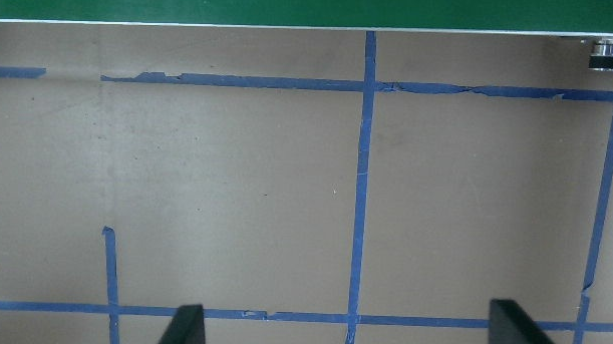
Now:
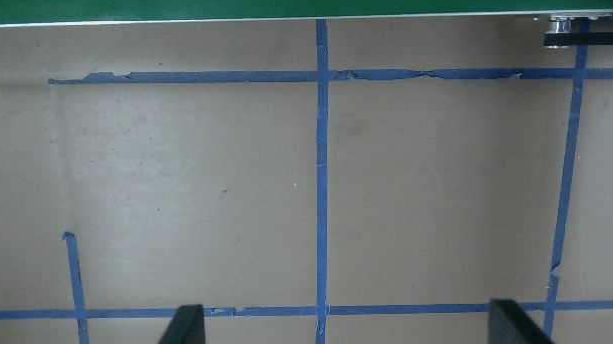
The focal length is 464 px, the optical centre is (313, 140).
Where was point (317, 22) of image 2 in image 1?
[367, 33]
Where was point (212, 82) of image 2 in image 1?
[260, 87]
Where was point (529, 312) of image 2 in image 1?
[558, 331]
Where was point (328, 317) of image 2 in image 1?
[358, 326]
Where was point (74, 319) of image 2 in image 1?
[107, 314]
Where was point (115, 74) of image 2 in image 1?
[167, 75]
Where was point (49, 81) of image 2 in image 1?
[102, 78]
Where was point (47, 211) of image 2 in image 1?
[89, 205]
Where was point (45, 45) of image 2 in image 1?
[101, 43]
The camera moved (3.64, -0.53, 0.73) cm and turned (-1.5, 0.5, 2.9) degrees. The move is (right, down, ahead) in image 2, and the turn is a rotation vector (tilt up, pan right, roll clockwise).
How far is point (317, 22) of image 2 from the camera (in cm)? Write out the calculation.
Same point in image 1: (367, 33)
Lens distortion: small
Corrected for the turn = (367, 33) rotated by (1.5, -0.5, -2.9) degrees = (357, 18)
Shift in x = 357 - 317 = 40 px
Pixels from centre = 357 - 313 = 44 px
Depth = (focal length * move right - pixels from centre * move ahead) / shift = (464 * 3.64 - 44 * 0.73) / 40 = (1688.96 - 32.12) / 40 = 1656.84 / 40 = 41.4 cm
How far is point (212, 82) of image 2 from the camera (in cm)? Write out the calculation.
Same point in image 1: (260, 87)
Lens distortion: small
Corrected for the turn = (260, 87) rotated by (1.5, -0.5, -2.9) degrees = (253, 77)
Shift in x = 253 - 212 = 41 px
Pixels from centre = 253 - 313 = -60 px
Depth = (focal length * move right - pixels from centre * move ahead) / shift = (464 * 3.64 - (-60) * 0.73) / 41 = (1688.96 - (-43.8)) / 41 = 1732.76 / 41 = 42.3 cm
